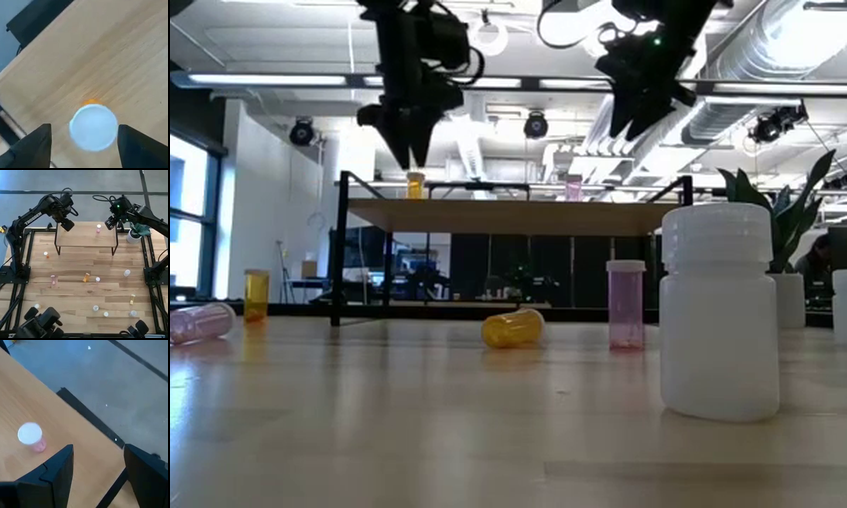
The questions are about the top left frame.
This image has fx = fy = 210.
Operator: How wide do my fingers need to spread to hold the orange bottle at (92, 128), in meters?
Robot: 0.027 meters.
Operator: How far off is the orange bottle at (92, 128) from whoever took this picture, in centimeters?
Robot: 11.7 centimeters.
